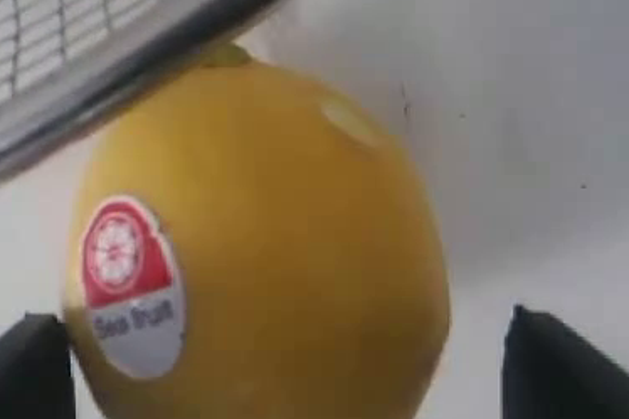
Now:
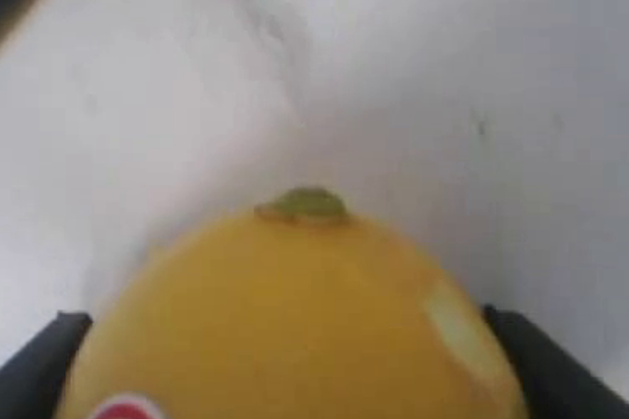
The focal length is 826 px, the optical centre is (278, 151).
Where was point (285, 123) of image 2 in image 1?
hidden
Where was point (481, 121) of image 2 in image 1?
[405, 103]
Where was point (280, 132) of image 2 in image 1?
hidden
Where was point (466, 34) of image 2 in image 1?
[408, 34]
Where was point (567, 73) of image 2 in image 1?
[473, 81]
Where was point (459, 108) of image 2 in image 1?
[391, 89]
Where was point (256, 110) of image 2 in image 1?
hidden
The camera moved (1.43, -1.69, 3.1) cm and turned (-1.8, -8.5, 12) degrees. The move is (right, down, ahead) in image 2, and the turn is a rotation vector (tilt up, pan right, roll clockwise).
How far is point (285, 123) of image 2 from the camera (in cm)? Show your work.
Same point in image 1: hidden, so can't triangulate
Depth ≈ 12.3 cm
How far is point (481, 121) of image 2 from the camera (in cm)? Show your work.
Same point in image 1: (405, 103)
Lens distortion: small
Corrected for the turn = (405, 103) rotated by (1.8, 8.5, -12) degrees = (518, 36)
Shift in y = 36 - 121 = -85 px
Pixels from centre = 36 - 151 = -115 px
Depth = (focal length · move down - pixels from centre · move ahead) / shift = (826 · (-1.69) - (-115) · 3.1) / (-85) = (-1395.94 - (-356.5)) / (-85) = -1039.44 / (-85) = 12.2 cm
